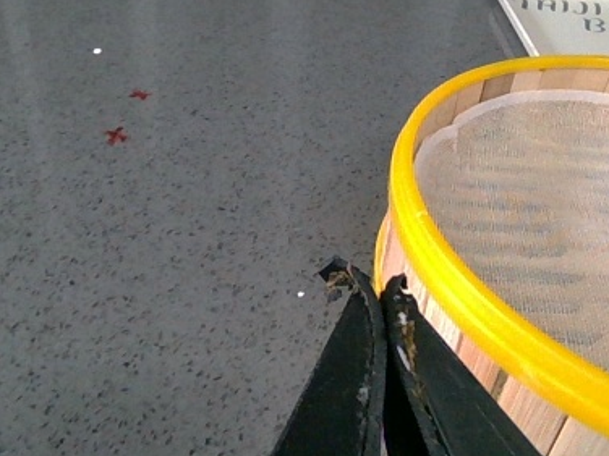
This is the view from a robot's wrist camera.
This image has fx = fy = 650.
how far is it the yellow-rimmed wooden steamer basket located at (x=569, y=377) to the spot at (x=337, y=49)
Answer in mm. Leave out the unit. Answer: 347
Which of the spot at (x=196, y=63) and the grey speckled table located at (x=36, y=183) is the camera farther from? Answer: spot at (x=196, y=63)
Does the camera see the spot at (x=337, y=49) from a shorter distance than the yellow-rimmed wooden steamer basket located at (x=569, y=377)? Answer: no
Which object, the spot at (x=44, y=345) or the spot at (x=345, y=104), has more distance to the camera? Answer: spot at (x=345, y=104)
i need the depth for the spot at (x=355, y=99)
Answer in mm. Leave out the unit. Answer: 402
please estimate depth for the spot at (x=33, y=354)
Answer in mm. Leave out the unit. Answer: 236
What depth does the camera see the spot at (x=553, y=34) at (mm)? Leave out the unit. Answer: 509
